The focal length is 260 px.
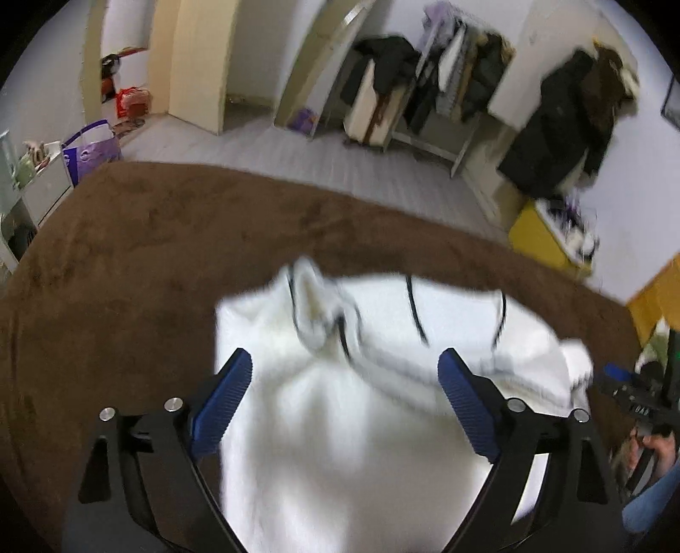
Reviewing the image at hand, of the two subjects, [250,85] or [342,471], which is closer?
[342,471]

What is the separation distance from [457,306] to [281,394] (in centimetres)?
23.7

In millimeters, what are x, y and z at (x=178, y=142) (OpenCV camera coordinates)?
(-960, -821, 1152)

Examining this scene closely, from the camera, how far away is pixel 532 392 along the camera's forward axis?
260mm

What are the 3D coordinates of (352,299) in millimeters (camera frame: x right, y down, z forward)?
(11, 19, 277)

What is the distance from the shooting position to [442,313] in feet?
0.98

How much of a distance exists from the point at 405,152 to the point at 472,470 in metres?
1.94

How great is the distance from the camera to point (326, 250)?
31.5 cm

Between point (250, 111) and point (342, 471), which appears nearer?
point (342, 471)

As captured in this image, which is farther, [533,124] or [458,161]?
[458,161]

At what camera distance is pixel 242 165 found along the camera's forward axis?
1.12 meters

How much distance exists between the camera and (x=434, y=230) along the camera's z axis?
0.41 metres

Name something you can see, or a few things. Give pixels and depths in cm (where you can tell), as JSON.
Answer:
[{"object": "brown blanket", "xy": [169, 238], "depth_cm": 25.6}, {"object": "purple bag", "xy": [89, 152]}]

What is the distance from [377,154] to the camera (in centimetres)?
154.5

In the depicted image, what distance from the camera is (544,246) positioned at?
1082 mm

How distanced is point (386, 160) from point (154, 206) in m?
1.53

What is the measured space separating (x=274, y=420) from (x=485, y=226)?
5.298 feet

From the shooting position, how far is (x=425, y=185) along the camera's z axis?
4.829 ft
